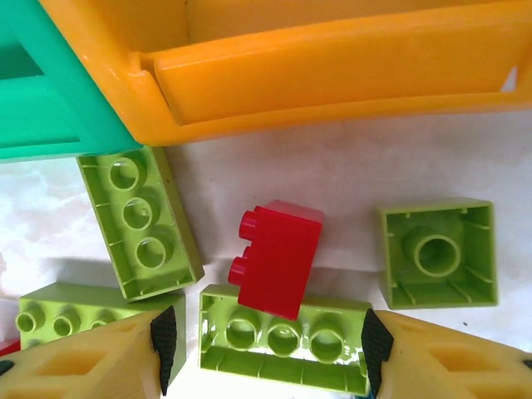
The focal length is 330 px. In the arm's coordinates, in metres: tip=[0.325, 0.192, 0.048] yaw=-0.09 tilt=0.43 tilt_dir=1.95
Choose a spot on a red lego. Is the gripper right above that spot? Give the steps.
Red lego: pixel (278, 253)
Where the gripper would land: (272, 316)
Gap right in the picture ≈ 0.002 m
Gap up in the picture ≈ 0.019 m
Picture right, in the arm's axes = (cos(yaw), sin(yaw)) = (cos(-0.09), sin(-0.09)) = (0.996, -0.090)
Picture up, in the arm's axes = (-sin(yaw), cos(yaw)) = (0.090, 0.996)
Move = gap right × picture right + gap up × picture up = 0.002 × (0.996, -0.090) + 0.019 × (0.090, 0.996) = (0.004, 0.019) m
Goal = tip + move = (0.325, 0.192) + (0.004, 0.019) = (0.329, 0.211) m
Length of the move = √(0.004² + 0.019²) = 0.019 m
Lined up (within 0.02 m)? 0.019 < 0.02, so yes
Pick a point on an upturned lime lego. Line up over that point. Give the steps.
Upturned lime lego: pixel (283, 349)
Where the gripper would land: (272, 316)
Gap right in the picture ≈ 0.000 m
Gap up in the picture ≈ -0.022 m
Picture right, in the arm's axes = (cos(yaw), sin(yaw)) = (cos(-0.09), sin(-0.09)) = (0.996, -0.090)
Picture up, in the arm's axes = (-sin(yaw), cos(yaw)) = (0.090, 0.996)
Move = gap right × picture right + gap up × picture up = 0.000 × (0.996, -0.090) + (-0.022) × (0.090, 0.996) = (-0.002, -0.022) m
Goal = tip + move = (0.325, 0.192) + (-0.002, -0.022) = (0.323, 0.170) m
Length of the move = √((-0.002)² + (-0.022)²) = 0.022 m
Lined up before moving (within 0.02 m)? 0.022 ≥ 0.02, so no
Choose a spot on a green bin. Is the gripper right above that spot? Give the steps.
Green bin: pixel (50, 108)
Where the gripper would land: (272, 316)
Gap right in the picture ≈ -0.064 m
Gap up in the picture ≈ 0.063 m
Picture right, in the arm's axes = (cos(yaw), sin(yaw)) = (cos(-0.09), sin(-0.09)) = (0.996, -0.090)
Picture up, in the arm's axes = (-sin(yaw), cos(yaw)) = (0.090, 0.996)
Move = gap right × picture right + gap up × picture up = -0.064 × (0.996, -0.090) + 0.063 × (0.090, 0.996) = (-0.058, 0.069) m
Goal = tip + move = (0.325, 0.192) + (-0.058, 0.069) = (0.267, 0.261) m
Length of the move = √((-0.058)² + 0.069²) = 0.090 m
Lined up (within 0.02 m)? 0.090 ≥ 0.02, so no
